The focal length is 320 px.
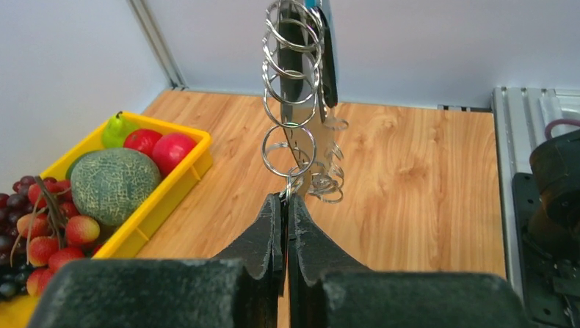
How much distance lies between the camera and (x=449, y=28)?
0.531 meters

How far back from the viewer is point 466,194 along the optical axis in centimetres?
43.7

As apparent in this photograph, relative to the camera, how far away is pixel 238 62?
0.727 m

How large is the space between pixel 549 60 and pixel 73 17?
83.4cm

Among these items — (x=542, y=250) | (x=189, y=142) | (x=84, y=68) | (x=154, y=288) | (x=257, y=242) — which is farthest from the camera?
(x=84, y=68)

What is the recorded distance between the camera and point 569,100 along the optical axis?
1.709ft

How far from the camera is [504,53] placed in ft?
1.740

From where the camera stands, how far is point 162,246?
462mm

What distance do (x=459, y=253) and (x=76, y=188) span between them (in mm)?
498

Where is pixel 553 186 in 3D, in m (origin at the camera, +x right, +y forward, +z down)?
(0.237, 0.283, 0.020)

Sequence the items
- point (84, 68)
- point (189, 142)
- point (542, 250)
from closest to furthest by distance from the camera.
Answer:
point (542, 250) < point (189, 142) < point (84, 68)

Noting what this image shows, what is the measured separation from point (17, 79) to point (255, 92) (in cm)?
45.0

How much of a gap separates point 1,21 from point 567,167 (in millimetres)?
756

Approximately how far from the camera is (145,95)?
75.7 centimetres

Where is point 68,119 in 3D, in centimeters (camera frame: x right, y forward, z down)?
(-42.2, 59.6, -8.5)

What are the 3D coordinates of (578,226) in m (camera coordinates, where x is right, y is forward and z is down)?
(0.257, 0.282, 0.056)

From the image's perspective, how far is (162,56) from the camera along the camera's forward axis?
0.771m

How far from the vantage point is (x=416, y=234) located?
16.10 inches

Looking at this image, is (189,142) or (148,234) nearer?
(148,234)

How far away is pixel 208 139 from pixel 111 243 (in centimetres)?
20.8

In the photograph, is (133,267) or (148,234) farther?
(148,234)

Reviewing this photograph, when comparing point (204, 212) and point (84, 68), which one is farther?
point (84, 68)

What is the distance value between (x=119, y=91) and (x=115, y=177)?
0.349 meters
